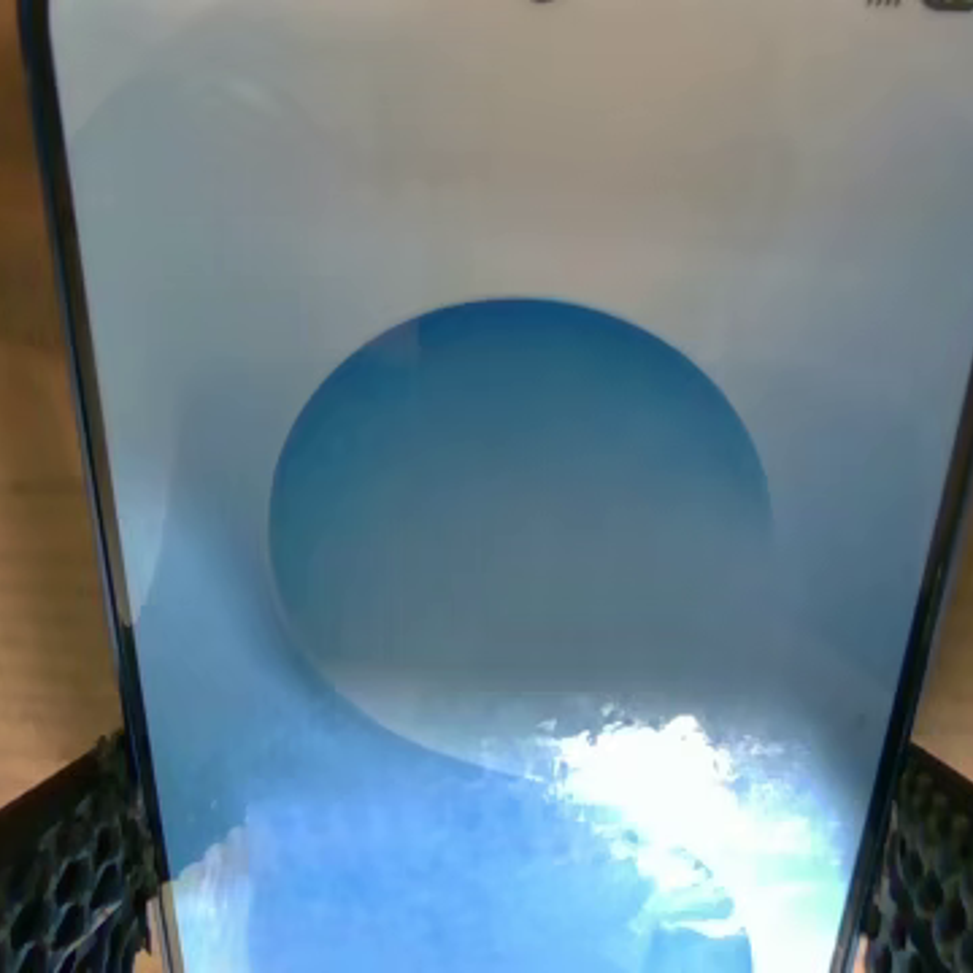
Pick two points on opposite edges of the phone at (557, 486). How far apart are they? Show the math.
Real span: about 7.7 cm
Edges: (90, 486), (966, 486)
Span in pixels = 966 - 90 = 876 px
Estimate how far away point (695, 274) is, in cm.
6.9
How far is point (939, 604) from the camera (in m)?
0.081
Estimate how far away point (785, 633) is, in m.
0.080
